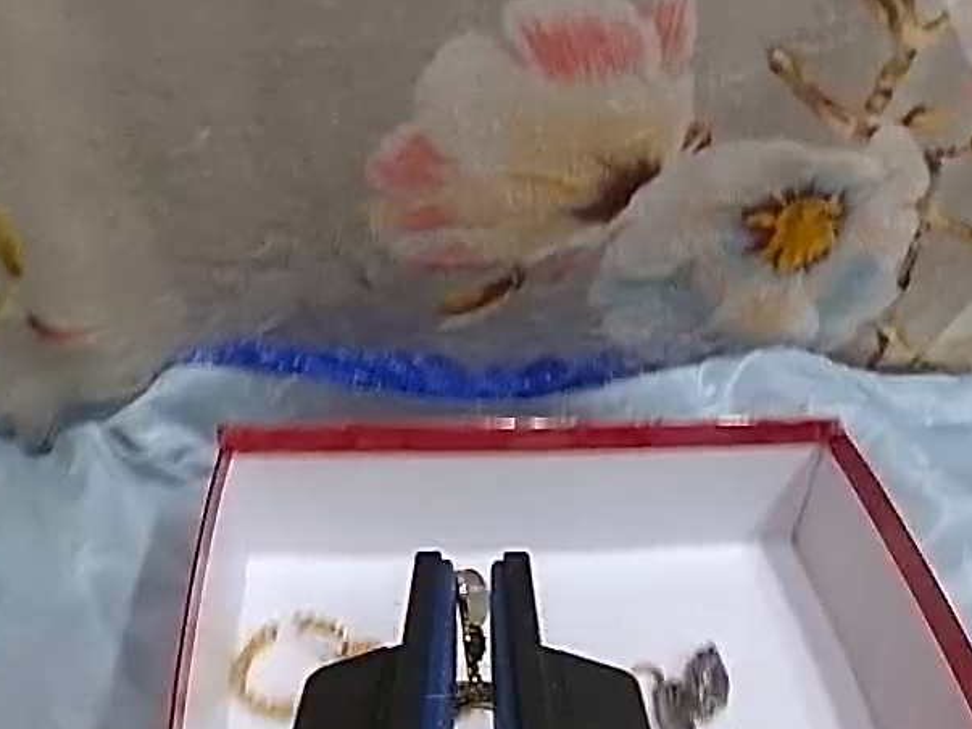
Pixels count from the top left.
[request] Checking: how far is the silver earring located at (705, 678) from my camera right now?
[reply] About 45.3 centimeters from the camera.
